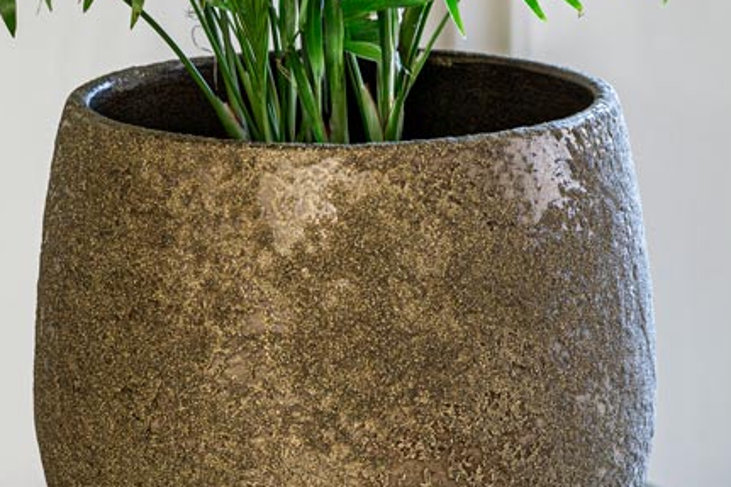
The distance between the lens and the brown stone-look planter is 118.8 cm.
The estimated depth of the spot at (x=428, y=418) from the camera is 119.2 cm.
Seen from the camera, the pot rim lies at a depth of 135.2 cm.
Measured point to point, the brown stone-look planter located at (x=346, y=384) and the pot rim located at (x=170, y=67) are 20.8 cm apart.
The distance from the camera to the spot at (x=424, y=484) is 119.4 cm.
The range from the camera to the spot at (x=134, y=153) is 122.0 cm.
